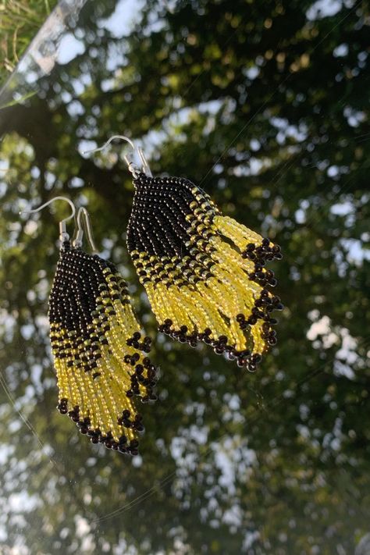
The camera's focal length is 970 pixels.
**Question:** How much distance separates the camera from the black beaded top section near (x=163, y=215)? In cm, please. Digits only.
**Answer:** 26.1

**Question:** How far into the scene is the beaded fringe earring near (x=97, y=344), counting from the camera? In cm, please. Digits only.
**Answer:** 26.3

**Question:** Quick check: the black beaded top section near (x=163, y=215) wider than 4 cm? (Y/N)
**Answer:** N

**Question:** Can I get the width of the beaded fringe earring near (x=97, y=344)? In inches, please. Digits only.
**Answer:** 1.0

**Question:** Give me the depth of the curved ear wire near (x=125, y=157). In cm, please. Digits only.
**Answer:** 27.8

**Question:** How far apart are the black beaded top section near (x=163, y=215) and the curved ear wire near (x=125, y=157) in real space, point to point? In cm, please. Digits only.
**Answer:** 2.7

